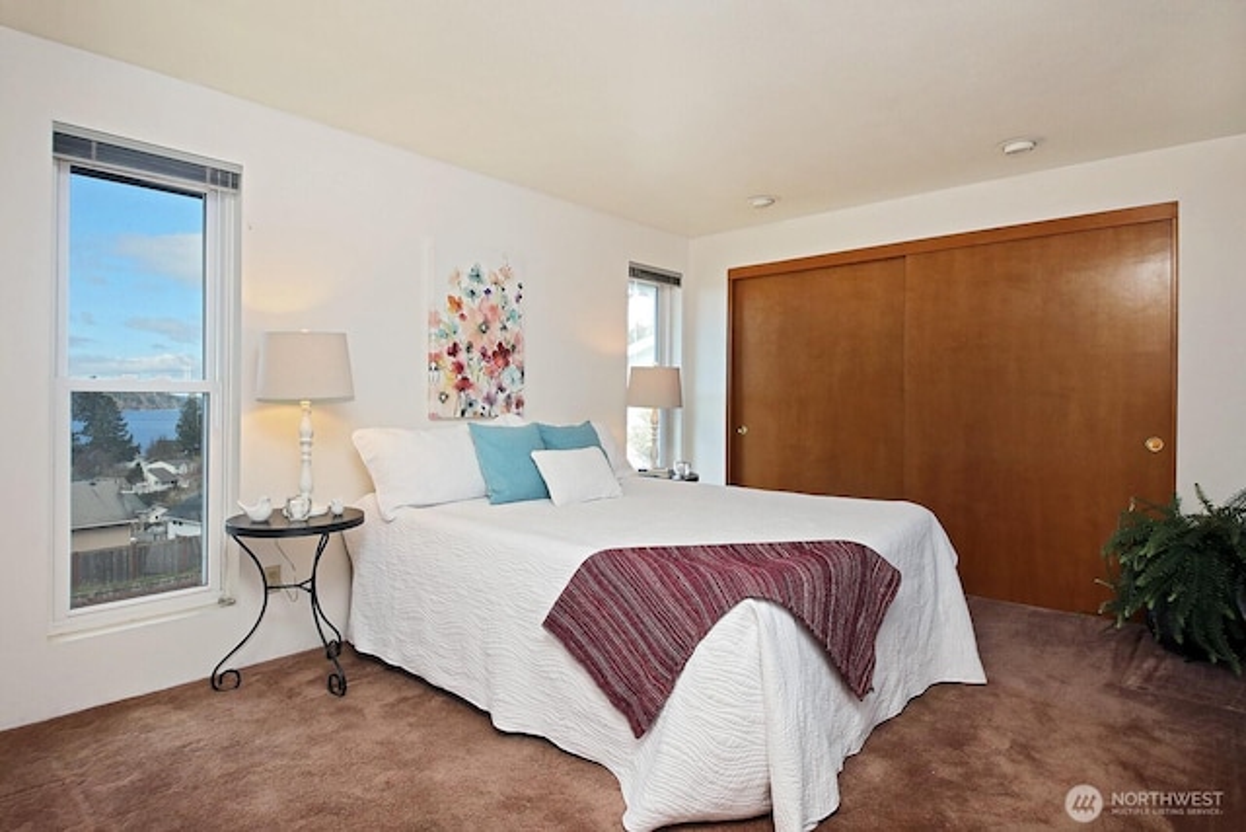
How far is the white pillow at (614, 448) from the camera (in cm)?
392.6
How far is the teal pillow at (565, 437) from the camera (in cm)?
354.0
